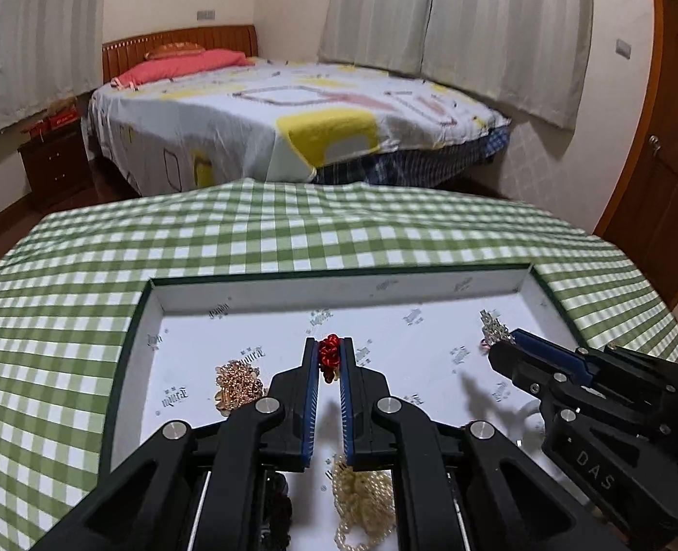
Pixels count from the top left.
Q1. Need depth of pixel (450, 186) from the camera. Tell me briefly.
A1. Roughly 41.6 in from the viewpoint.

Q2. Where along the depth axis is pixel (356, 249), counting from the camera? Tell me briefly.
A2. 10.9 in.

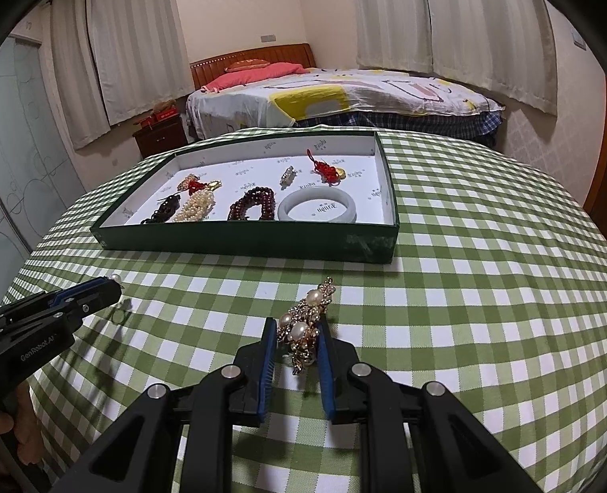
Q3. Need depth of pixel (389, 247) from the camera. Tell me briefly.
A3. Roughly 6.1 in from the viewpoint.

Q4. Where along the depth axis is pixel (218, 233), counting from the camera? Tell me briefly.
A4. 7.0 in.

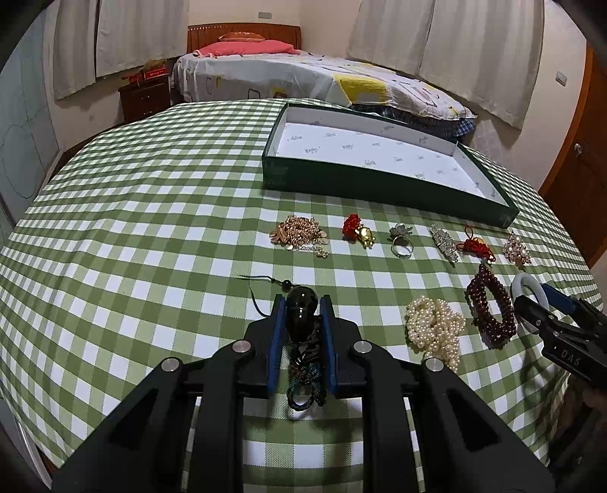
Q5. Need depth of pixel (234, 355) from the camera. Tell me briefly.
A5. Roughly 2.8 in from the viewpoint.

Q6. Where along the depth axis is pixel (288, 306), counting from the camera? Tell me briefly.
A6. 4.6 in.

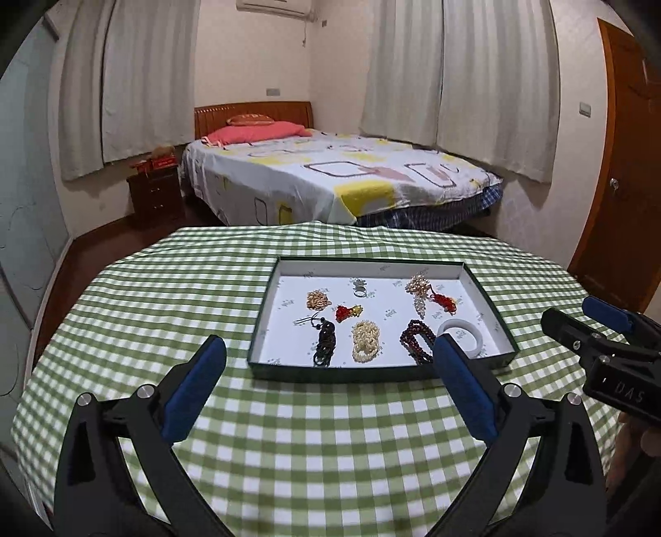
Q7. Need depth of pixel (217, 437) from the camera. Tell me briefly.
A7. Roughly 7.6 in from the viewpoint.

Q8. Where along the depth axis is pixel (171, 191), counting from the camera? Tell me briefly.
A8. 68.9 in.

